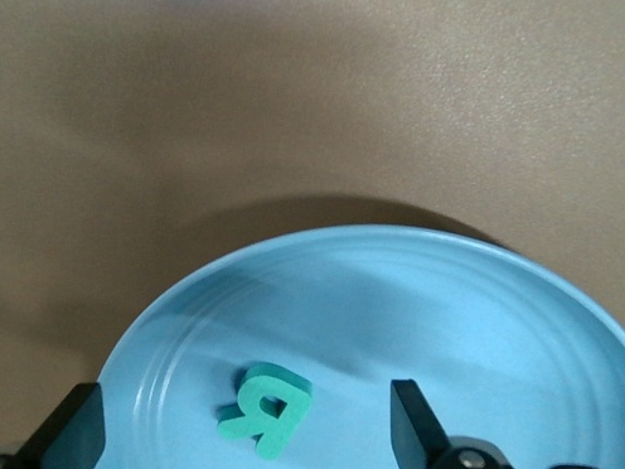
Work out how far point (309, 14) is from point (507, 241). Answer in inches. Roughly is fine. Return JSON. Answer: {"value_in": 4}
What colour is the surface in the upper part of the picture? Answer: Brownish beige
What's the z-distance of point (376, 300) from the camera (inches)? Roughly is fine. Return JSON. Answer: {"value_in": 7}
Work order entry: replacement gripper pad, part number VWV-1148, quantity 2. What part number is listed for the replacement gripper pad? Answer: VWV-1148
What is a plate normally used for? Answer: Holding or serving food
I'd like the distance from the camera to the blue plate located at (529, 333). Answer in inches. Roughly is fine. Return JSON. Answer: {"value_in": 7}
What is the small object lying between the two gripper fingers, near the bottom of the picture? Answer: It is a toy letter R.
